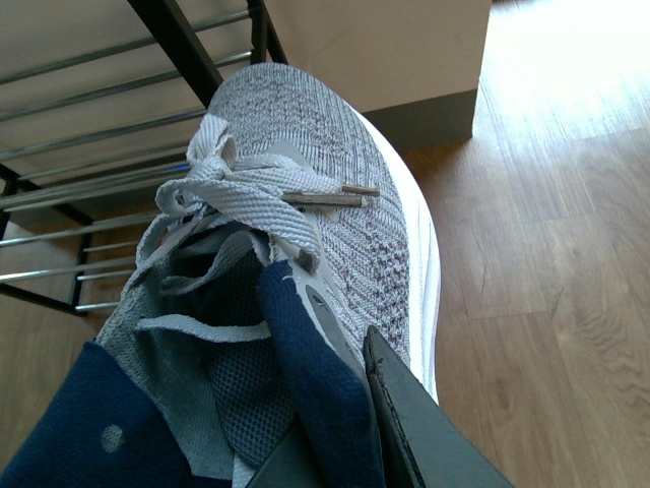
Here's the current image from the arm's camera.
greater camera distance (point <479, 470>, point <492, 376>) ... Point <492, 376>
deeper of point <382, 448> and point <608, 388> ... Point <608, 388>
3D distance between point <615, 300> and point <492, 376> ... 20.6 cm
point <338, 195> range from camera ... 13.2 cm
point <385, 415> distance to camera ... 7.0 cm
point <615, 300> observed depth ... 55.8 cm
